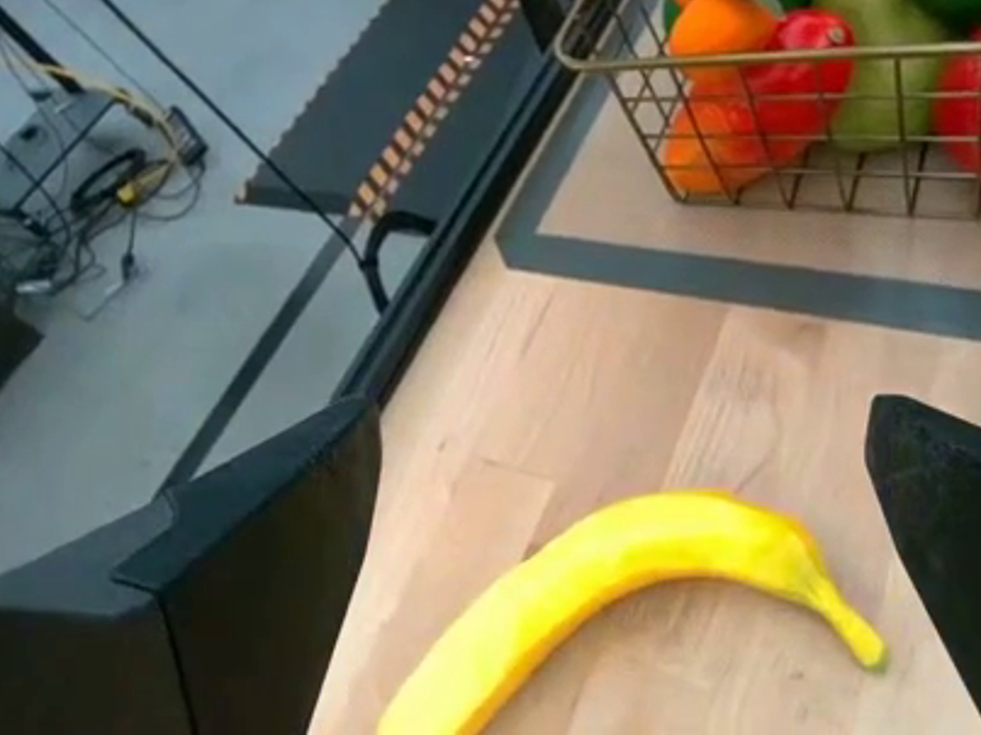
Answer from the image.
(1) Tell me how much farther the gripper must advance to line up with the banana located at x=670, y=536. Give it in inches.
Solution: 5.8 in along the approach axis.
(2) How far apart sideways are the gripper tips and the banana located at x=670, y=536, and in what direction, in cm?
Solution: 3.4 cm right, roughly.
